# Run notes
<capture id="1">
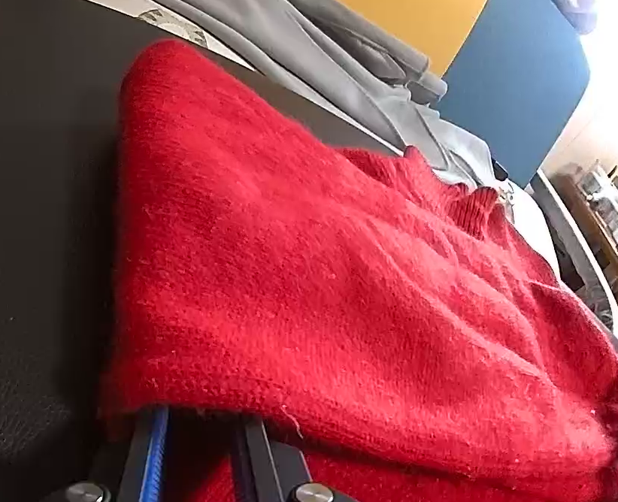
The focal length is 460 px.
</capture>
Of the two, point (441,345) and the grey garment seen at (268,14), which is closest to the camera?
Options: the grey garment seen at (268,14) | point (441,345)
point (441,345)

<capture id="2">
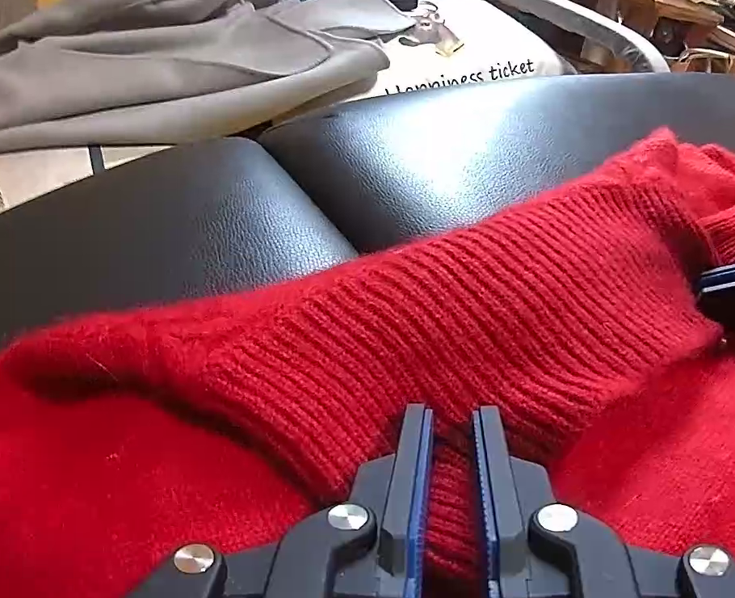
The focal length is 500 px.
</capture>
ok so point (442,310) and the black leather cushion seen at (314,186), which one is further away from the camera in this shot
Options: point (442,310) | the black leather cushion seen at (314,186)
the black leather cushion seen at (314,186)

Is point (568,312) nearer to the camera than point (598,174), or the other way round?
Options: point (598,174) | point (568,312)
point (568,312)

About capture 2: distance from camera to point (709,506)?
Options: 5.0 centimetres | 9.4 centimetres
9.4 centimetres

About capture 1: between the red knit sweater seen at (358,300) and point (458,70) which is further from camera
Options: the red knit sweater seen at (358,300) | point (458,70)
point (458,70)

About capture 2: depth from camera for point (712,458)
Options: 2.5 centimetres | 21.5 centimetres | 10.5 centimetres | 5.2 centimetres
10.5 centimetres

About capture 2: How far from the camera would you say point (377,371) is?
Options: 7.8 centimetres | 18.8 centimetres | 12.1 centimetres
12.1 centimetres

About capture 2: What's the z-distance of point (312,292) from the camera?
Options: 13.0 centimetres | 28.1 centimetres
13.0 centimetres

